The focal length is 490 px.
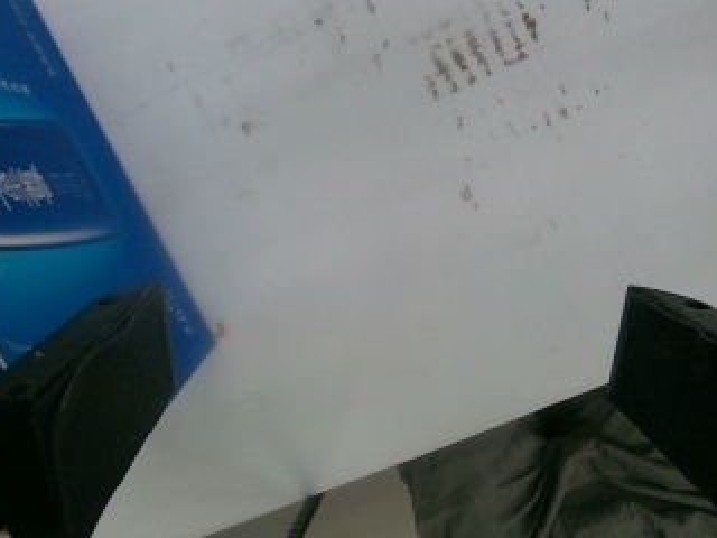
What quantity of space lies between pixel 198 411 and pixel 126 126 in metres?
0.199

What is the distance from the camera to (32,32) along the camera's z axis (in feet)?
0.874

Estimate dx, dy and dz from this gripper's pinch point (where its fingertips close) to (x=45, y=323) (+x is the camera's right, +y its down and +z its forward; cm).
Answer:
(-12.9, 1.4, 7.3)

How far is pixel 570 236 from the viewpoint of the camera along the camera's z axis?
31.8cm

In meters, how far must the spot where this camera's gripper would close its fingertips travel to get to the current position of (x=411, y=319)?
0.220

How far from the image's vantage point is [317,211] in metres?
0.313

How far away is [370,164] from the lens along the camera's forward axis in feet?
1.005

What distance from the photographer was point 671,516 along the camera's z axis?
486mm

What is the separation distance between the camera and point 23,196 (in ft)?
0.668

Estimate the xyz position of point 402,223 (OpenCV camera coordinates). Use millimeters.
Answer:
(28, -30, 315)

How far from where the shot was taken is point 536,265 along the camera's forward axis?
323 mm

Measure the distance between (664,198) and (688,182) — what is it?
1.7 centimetres

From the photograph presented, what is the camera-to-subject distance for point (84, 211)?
243mm

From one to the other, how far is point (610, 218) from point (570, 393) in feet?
0.404

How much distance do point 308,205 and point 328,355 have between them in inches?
4.09

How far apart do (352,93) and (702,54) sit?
208 mm

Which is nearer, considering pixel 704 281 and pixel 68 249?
pixel 68 249

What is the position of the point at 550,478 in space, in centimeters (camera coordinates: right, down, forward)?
(19.3, 21.3, 49.8)

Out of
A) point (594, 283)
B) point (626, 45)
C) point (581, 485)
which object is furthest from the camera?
point (581, 485)

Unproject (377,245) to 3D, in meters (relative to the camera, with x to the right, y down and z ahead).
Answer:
(0.012, -0.015, 0.318)

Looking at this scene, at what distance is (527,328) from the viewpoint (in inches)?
13.10

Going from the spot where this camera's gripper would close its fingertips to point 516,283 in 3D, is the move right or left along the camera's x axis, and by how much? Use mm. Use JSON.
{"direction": "right", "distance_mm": 99}

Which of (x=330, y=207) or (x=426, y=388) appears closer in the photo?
(x=330, y=207)

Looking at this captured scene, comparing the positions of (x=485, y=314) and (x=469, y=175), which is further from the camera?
(x=485, y=314)

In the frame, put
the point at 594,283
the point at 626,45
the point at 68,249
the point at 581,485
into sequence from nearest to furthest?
1. the point at 68,249
2. the point at 626,45
3. the point at 594,283
4. the point at 581,485

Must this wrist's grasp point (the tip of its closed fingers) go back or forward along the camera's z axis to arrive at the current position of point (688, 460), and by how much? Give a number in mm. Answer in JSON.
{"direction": "back", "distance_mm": 34}

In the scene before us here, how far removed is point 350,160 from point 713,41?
225mm
